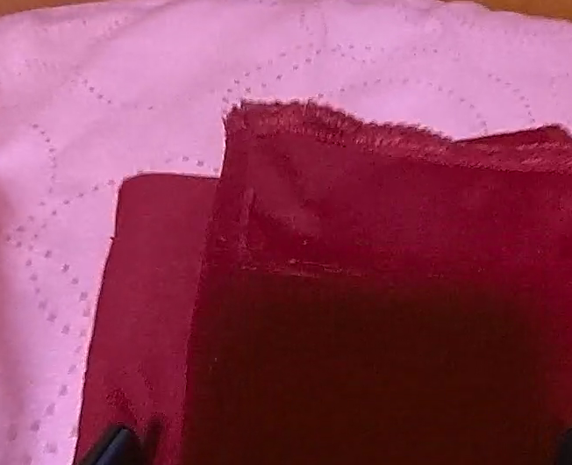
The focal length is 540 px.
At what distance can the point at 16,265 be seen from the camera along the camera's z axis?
0.186m

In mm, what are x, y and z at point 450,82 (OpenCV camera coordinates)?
(87, -83, 275)

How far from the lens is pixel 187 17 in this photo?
0.356 m

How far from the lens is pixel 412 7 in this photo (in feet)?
1.249

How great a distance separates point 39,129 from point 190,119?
0.082 metres

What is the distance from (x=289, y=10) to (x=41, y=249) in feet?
0.838

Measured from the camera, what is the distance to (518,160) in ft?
0.531

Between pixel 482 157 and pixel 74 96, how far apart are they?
0.715 feet

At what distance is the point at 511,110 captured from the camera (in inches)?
9.99

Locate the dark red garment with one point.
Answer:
[524,331]

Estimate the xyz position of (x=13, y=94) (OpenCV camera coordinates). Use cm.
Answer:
(-16.2, -8.4, 28.4)

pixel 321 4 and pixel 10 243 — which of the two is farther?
pixel 321 4

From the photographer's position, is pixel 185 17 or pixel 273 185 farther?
pixel 185 17

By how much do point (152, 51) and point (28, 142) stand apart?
104 millimetres

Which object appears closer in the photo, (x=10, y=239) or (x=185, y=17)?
(x=10, y=239)

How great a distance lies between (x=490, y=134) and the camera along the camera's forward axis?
9.18 inches

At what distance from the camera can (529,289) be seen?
0.463 feet

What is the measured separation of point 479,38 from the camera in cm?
33.3
